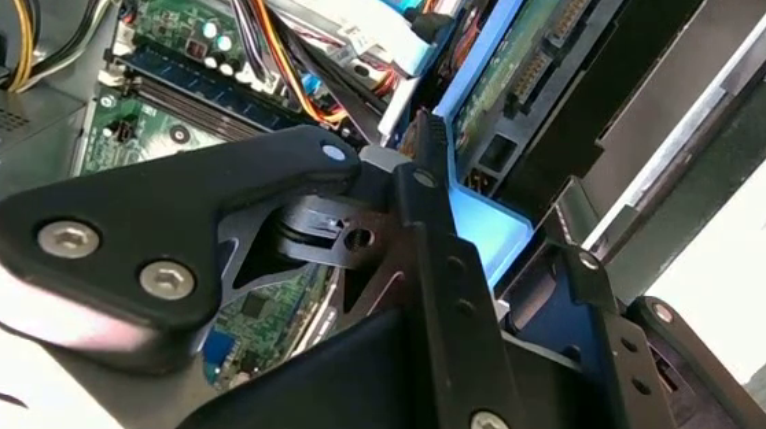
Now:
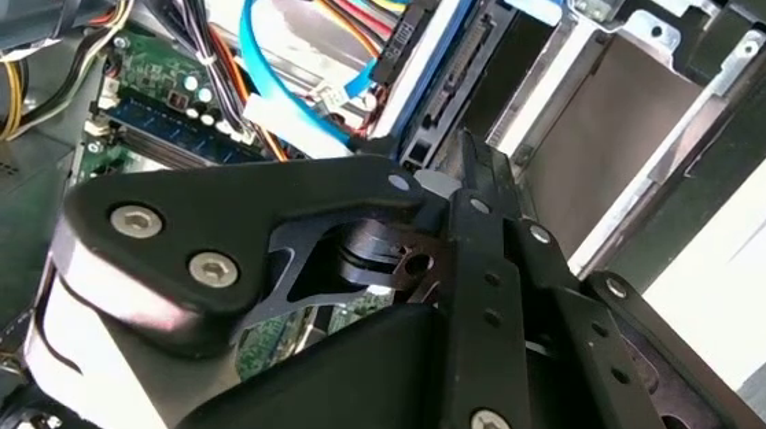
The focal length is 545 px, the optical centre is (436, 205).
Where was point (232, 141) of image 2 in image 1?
[252, 93]
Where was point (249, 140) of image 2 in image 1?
[271, 89]
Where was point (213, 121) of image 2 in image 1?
[232, 71]
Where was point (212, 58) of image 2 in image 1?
out of view
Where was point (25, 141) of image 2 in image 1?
[35, 95]
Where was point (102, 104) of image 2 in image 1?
[117, 51]
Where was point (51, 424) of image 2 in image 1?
hidden
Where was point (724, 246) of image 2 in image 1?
[758, 208]
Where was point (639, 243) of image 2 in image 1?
[708, 161]
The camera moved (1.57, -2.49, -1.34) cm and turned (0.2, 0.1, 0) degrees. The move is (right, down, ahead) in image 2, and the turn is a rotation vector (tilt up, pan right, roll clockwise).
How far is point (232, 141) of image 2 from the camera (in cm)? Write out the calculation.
Match in image 1: (252, 93)
Lens distortion: small
Corrected for the turn = (252, 93) rotated by (-0.2, -0.1, 0) degrees = (251, 95)
Shift in y = 95 − 141 = -46 px
Pixels from centre = 95 − 205 = -110 px
Depth = (focal length × move down − pixels from centre × move ahead) ÷ shift = (545 × (-2.49) − (-110) × (-1.34)) ÷ (-46) = (-1357.05 − 147.4) ÷ (-46) = -1504.45 ÷ (-46) = 32.7 cm
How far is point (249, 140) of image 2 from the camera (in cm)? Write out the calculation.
Match in image 1: (271, 89)
Lens distortion: small
Corrected for the turn = (271, 89) rotated by (-0.2, -0.1, 0) degrees = (270, 91)
Shift in y = 91 − 140 = -49 px
Pixels from centre = 91 − 205 = -114 px
Depth = (focal length × move down − pixels from centre × move ahead) ÷ shift = (545 × (-2.49) − (-114) × (-1.34)) ÷ (-49) = (-1357.05 − 152.76) ÷ (-49) = -1509.81 ÷ (-49) = 30.8 cm
